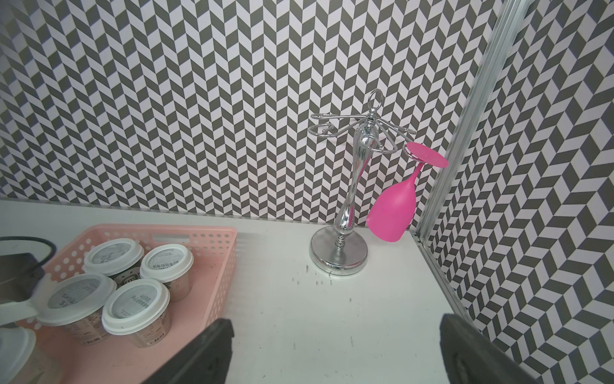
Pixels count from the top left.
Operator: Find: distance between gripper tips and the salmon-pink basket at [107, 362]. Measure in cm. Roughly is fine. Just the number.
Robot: 40
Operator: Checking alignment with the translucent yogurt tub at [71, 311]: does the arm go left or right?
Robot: left
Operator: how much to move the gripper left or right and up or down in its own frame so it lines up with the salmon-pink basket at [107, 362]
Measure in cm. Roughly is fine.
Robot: 31 to the left, 23 down
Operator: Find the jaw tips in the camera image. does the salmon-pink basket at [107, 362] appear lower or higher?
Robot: lower
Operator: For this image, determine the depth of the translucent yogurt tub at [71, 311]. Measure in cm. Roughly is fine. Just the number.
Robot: 28
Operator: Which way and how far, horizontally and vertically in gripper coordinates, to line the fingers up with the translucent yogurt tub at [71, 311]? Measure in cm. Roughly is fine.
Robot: 33 to the left, 15 down
